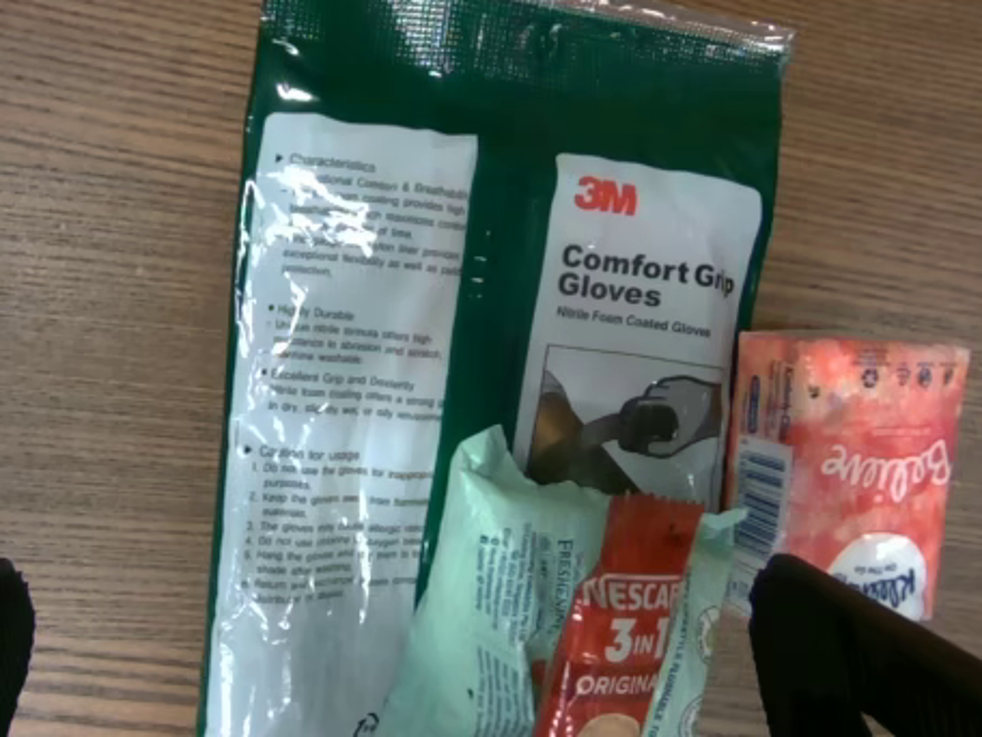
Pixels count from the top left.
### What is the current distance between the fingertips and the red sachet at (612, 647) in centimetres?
5.9 cm.

